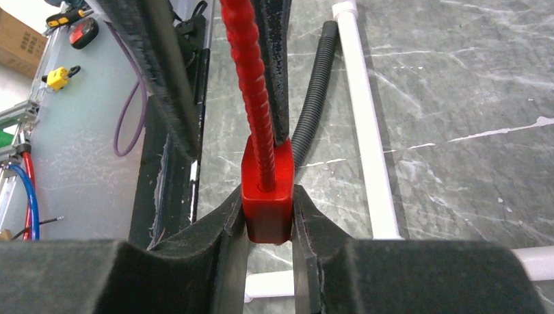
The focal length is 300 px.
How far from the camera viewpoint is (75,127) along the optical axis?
63.4 centimetres

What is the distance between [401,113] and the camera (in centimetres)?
34.7

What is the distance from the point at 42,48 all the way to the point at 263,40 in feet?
10.18

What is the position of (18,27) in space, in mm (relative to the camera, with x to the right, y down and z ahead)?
(-1967, -991, 2272)

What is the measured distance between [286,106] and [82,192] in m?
0.58

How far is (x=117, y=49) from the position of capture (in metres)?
0.67

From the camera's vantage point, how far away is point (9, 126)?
2.523ft

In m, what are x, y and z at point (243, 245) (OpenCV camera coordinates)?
(-0.013, 0.035, 0.119)

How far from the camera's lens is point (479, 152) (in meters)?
0.30

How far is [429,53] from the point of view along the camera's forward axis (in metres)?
0.36

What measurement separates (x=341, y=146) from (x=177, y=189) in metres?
0.26

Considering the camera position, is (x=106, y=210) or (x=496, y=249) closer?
(x=496, y=249)

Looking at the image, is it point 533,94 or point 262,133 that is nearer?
point 262,133

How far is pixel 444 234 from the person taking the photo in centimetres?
28.8

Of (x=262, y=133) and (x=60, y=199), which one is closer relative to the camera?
(x=262, y=133)

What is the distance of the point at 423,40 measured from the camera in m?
0.37
